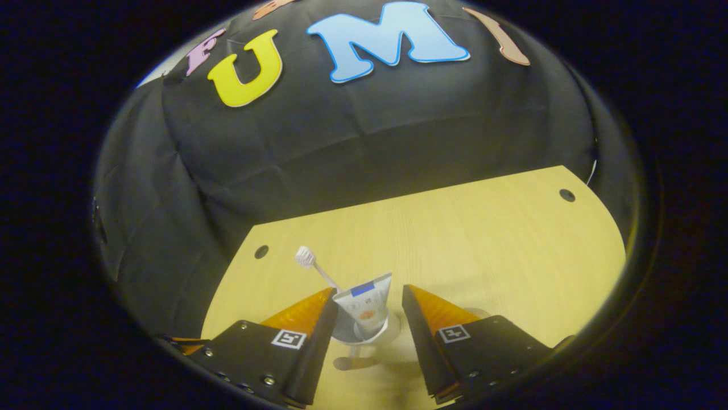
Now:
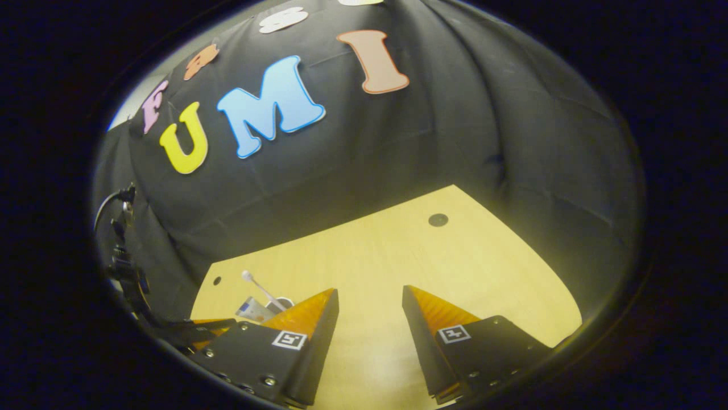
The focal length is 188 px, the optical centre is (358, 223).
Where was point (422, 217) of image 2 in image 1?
[553, 189]
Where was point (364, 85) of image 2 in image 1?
[501, 50]
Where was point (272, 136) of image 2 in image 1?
[394, 62]
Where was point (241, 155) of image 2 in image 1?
[337, 78]
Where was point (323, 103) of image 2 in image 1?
[466, 48]
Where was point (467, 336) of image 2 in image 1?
on the gripper
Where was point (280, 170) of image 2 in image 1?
[400, 102]
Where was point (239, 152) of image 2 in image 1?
[334, 75]
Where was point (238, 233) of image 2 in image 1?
[306, 184]
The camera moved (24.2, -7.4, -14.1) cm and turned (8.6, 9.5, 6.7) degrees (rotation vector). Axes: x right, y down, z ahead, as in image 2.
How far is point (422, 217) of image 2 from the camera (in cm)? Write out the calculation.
In image 1: (553, 189)
Lens distortion: too large to triangulate
Depth by eye ≈ 49.9 cm
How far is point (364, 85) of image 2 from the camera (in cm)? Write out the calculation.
In image 1: (501, 50)
Lens distortion: too large to triangulate
Depth by eye ≈ 38.8 cm
